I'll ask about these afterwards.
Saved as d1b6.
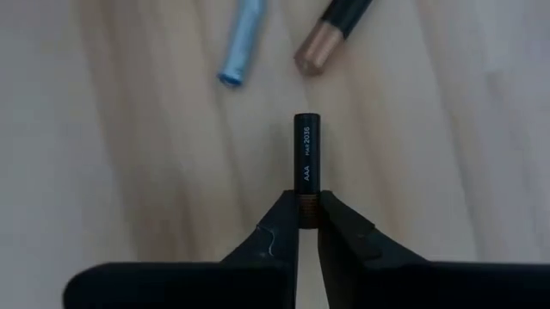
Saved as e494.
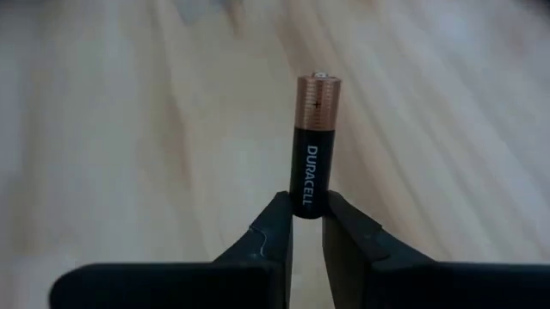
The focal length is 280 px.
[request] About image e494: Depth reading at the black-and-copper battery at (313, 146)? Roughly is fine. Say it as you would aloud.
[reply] nine centimetres
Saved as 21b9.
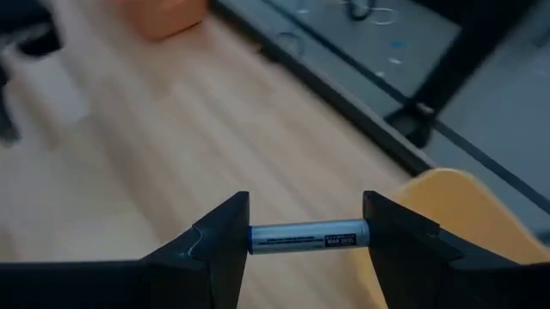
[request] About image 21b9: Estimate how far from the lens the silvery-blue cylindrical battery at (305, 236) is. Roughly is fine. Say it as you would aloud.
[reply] ten centimetres
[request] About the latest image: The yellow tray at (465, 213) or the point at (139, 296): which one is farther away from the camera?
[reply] the yellow tray at (465, 213)
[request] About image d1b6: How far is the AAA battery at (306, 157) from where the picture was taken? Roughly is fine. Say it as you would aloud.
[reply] ten centimetres
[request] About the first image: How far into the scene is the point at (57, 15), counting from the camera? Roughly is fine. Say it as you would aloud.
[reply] twelve centimetres
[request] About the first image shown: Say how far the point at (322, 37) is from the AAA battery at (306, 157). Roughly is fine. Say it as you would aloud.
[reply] five centimetres
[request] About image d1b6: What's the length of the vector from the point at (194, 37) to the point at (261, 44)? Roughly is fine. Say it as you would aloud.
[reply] three centimetres
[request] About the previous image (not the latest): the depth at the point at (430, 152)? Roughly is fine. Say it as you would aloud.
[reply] twenty-two centimetres
